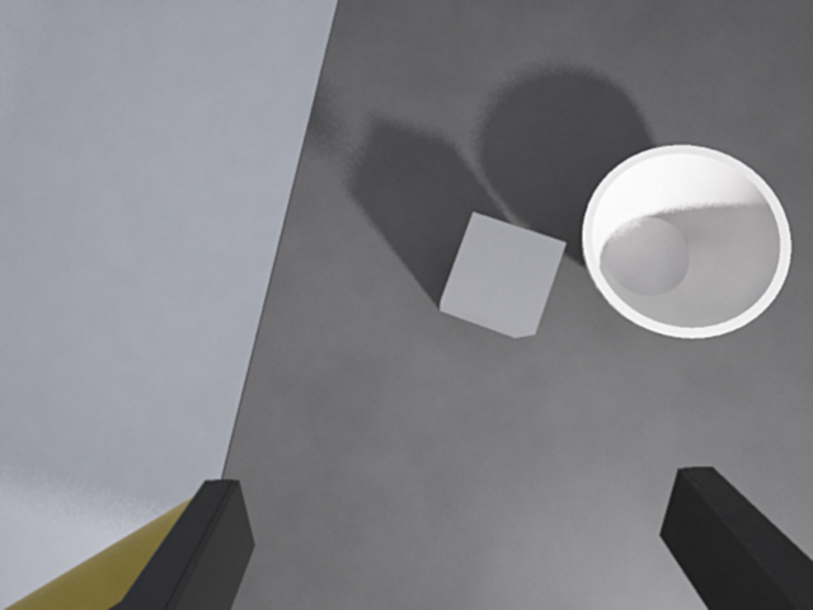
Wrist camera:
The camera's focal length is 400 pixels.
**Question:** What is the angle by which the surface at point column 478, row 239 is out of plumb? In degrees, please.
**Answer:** 90

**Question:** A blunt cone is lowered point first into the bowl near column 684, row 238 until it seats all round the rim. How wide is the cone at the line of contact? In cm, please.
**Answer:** 7.5

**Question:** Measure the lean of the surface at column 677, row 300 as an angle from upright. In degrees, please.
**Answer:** 38

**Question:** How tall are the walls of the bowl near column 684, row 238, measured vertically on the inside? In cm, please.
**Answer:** 2.9

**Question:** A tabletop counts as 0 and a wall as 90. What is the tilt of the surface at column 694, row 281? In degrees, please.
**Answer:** 50

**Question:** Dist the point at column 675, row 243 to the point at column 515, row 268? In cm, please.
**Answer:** 9.2

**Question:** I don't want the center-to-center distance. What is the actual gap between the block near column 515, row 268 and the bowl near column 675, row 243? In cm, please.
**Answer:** 0.8

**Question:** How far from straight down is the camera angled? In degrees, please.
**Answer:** 8

